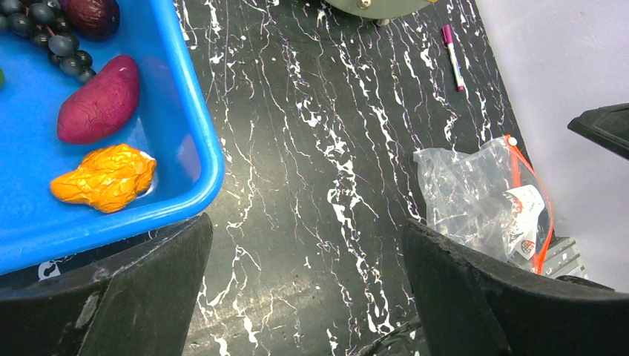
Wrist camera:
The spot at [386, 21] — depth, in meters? 0.558 m
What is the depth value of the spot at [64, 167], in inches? 12.0 in
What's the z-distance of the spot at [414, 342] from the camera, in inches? 18.1 in
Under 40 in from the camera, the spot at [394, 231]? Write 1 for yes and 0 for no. 1
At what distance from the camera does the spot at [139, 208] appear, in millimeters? 224 mm
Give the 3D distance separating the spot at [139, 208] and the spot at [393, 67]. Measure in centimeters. 48.1 cm
